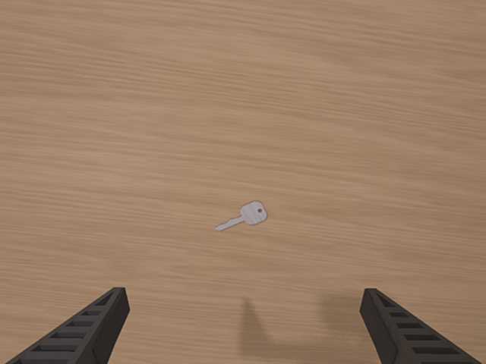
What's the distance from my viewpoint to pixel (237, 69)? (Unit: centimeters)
Around 20.2 centimeters.
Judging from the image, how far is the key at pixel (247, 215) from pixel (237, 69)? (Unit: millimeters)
That's roughly 119 millimeters.
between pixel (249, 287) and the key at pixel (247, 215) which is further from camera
Pixel (249, 287) is the farther one.
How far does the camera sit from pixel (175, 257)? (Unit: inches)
Pixel (175, 257) sits about 10.6 inches away.
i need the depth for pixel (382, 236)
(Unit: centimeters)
I'd estimate 26.1 centimeters.
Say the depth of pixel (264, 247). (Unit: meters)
About 0.265 meters.
